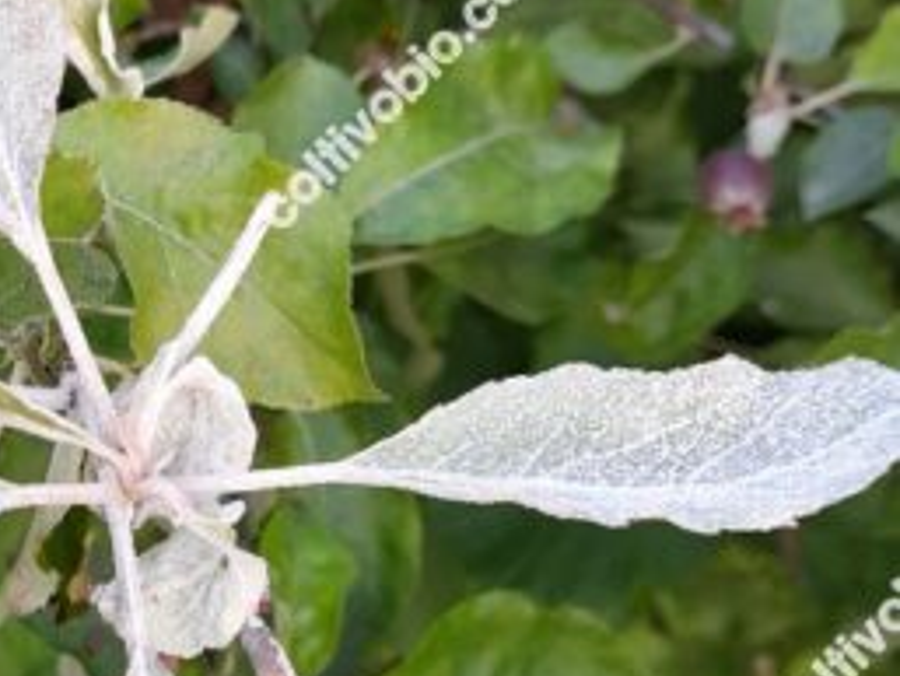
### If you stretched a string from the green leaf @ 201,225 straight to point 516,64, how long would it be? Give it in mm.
Roughly 115 mm in a straight line.

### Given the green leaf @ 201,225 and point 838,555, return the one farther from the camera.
Point 838,555, it's more distant.

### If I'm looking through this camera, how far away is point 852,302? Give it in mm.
549 mm, roughly.

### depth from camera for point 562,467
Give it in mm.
Its depth is about 337 mm.

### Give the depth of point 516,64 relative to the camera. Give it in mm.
About 487 mm from the camera.

